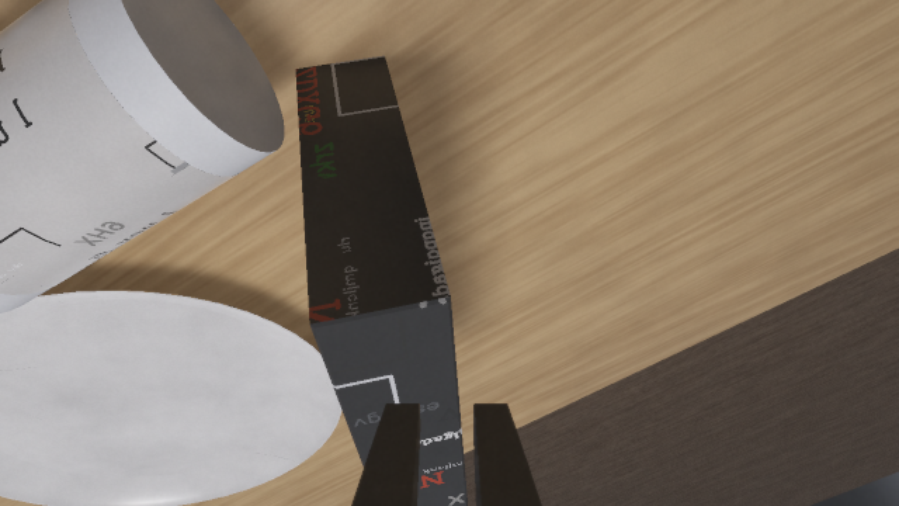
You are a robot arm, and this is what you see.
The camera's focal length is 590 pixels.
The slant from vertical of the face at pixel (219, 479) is 58°.
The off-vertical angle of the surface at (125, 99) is 67°.
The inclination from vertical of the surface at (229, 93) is 0°.
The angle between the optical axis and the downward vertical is 47°.
